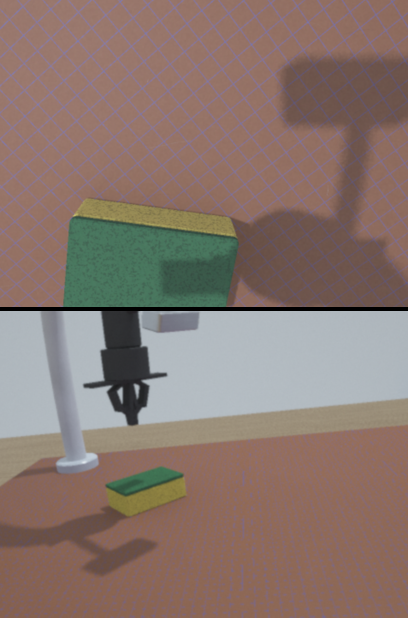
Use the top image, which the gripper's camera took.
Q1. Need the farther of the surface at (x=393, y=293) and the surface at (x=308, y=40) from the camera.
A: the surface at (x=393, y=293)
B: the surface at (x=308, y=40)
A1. A

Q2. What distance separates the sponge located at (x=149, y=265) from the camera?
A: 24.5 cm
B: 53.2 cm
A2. A

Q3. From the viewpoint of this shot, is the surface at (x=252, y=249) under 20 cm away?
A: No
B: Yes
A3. A

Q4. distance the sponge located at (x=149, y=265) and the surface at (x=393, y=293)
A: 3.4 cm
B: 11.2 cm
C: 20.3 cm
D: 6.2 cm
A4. C

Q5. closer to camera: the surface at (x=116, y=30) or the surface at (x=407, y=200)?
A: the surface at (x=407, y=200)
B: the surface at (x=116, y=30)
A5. B

